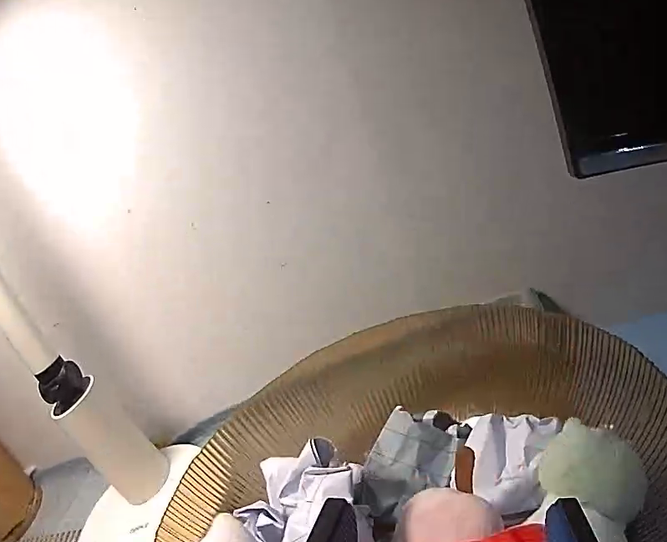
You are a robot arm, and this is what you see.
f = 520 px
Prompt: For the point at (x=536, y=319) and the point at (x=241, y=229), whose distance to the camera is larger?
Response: I think the point at (x=241, y=229).

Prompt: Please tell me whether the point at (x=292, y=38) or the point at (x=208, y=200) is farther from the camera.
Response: The point at (x=208, y=200) is farther.

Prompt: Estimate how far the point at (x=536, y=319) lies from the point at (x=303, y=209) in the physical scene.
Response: roughly 15.9 centimeters

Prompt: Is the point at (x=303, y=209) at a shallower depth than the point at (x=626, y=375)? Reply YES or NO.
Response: NO.

